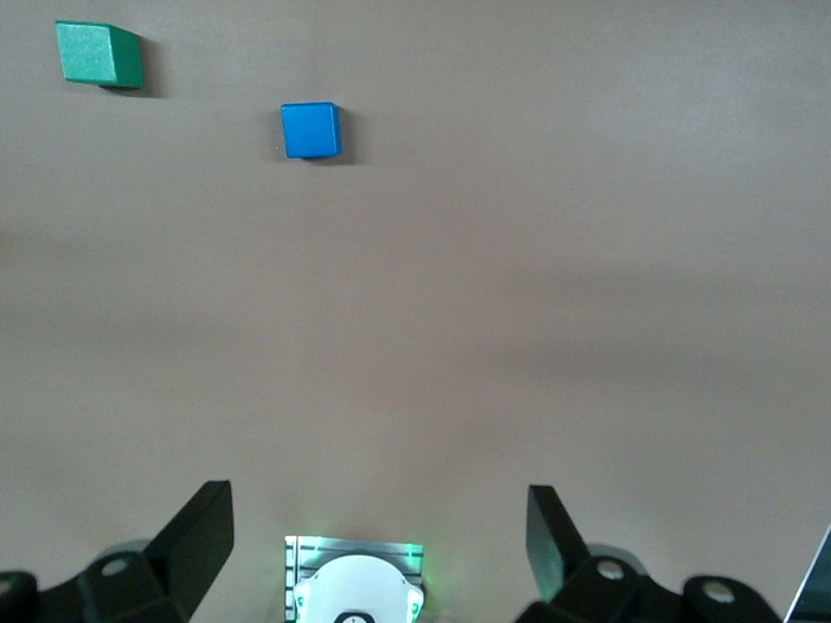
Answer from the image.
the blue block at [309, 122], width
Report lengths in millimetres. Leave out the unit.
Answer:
54
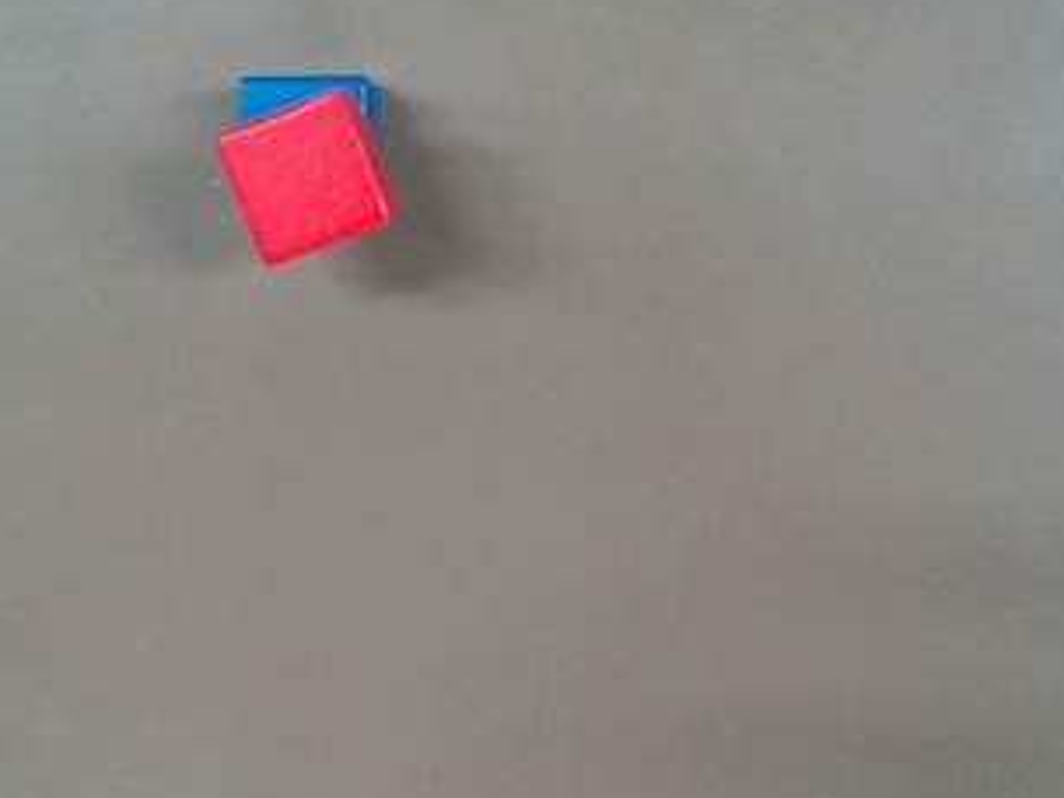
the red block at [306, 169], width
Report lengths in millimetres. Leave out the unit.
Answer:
51
